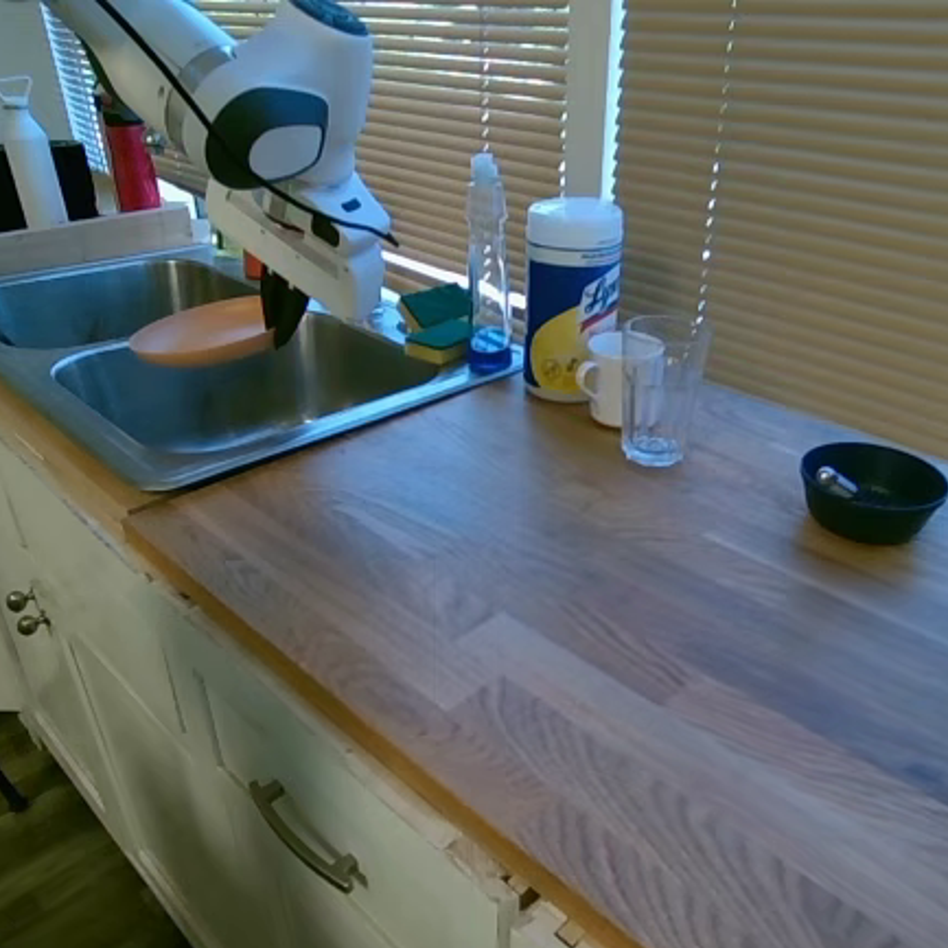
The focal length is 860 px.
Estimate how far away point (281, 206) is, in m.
0.765
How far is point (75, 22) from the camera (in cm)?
61.4
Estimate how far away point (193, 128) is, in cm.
63.9
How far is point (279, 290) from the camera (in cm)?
87.0
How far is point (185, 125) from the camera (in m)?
0.644
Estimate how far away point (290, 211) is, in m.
0.764
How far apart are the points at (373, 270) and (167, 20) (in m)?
0.247
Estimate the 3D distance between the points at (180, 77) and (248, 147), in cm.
6.9
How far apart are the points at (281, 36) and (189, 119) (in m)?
0.095
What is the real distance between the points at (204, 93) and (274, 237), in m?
0.199
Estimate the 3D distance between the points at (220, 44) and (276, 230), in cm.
19.4
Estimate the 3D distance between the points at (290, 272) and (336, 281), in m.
0.059
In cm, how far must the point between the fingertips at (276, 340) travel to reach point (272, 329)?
2.2
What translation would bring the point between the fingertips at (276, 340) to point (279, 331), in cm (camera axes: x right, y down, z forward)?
0.9, -0.4, -2.5
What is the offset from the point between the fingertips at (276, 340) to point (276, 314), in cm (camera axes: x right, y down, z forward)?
1.0, -1.9, -3.8
